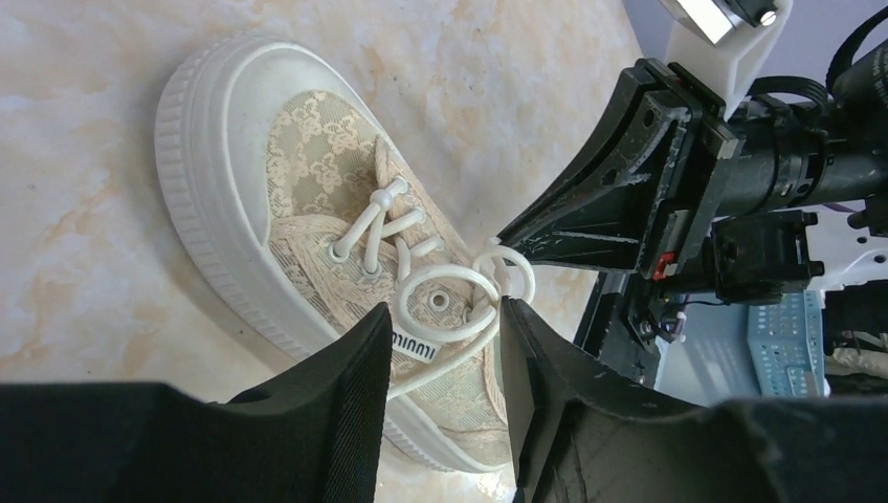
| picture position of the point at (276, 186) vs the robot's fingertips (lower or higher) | Higher |
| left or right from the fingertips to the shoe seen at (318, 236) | Left |
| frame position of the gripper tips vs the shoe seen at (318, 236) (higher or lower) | Lower |
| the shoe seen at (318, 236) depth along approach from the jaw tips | 1.5 in |
